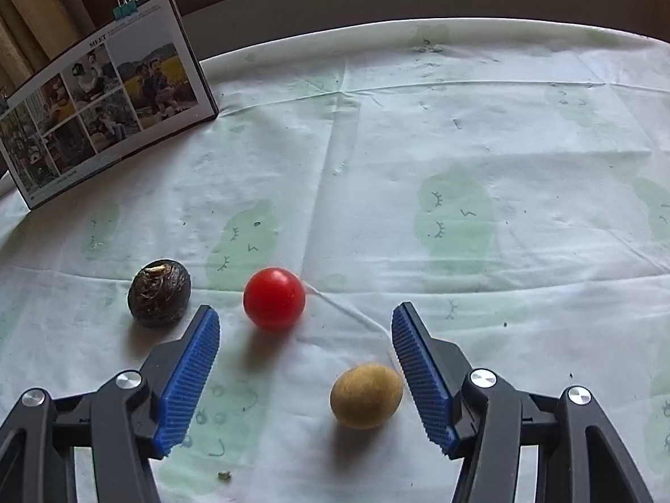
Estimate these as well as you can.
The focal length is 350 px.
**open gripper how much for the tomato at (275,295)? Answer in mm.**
28

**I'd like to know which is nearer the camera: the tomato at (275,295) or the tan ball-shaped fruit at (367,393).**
tan ball-shaped fruit

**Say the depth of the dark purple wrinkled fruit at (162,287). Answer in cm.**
17.7

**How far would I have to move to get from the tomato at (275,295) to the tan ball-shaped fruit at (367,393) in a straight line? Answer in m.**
0.060

